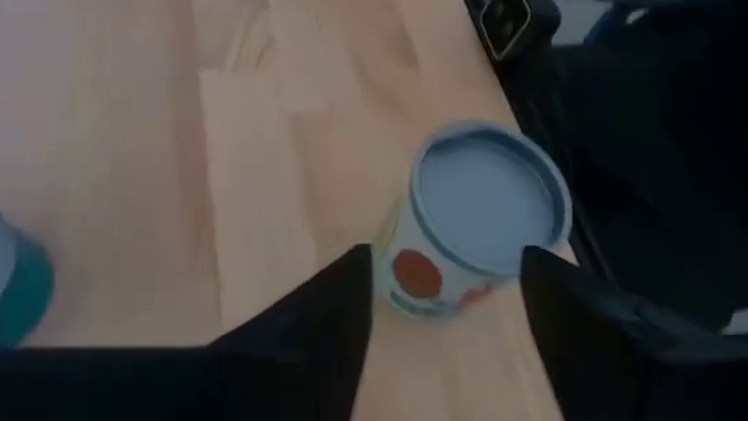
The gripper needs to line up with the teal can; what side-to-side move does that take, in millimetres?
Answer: 158 millimeters to the left, more or less.
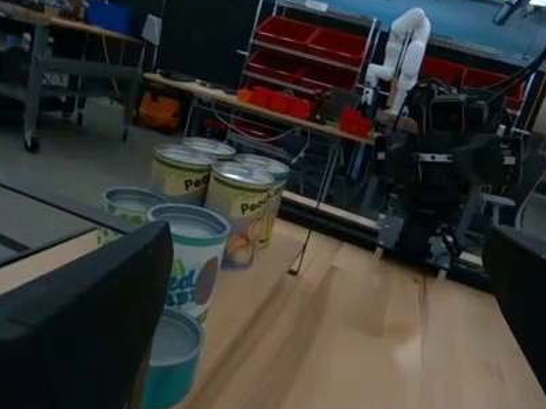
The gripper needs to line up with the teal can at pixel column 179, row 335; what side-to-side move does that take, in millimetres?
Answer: 87 millimeters to the left, more or less.
